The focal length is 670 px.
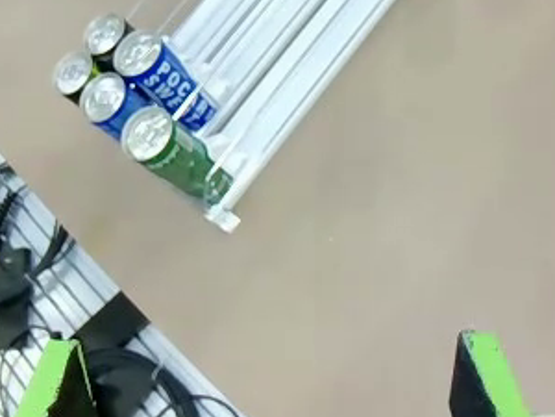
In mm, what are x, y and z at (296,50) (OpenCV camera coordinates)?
(21, -171, 722)

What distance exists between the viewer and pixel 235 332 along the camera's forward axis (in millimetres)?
655

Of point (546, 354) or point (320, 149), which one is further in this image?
point (320, 149)

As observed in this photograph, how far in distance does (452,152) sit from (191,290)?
0.969ft

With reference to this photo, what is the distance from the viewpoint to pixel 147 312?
2.288 ft

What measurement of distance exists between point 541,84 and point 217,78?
35.3 cm

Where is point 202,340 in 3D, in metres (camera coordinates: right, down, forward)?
(-0.075, 0.132, 0.665)

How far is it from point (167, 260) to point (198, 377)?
0.605ft

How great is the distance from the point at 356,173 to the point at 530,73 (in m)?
0.200

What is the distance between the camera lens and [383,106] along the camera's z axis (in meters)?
0.670

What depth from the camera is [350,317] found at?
24.32 inches

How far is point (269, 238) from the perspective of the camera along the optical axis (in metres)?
0.673

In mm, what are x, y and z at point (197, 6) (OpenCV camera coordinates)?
(-101, -249, 806)

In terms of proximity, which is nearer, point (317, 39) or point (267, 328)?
point (267, 328)

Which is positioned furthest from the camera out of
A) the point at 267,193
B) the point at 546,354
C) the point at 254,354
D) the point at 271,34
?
the point at 271,34

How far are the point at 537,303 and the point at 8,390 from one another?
0.730 m

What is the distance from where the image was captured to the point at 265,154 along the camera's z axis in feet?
2.278

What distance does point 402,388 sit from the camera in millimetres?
580

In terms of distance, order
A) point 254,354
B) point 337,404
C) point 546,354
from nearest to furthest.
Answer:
1. point 546,354
2. point 337,404
3. point 254,354

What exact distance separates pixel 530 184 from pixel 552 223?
4.3 centimetres

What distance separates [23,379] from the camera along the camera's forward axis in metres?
0.909

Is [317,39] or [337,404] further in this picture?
[317,39]

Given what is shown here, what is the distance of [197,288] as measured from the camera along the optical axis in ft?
2.252
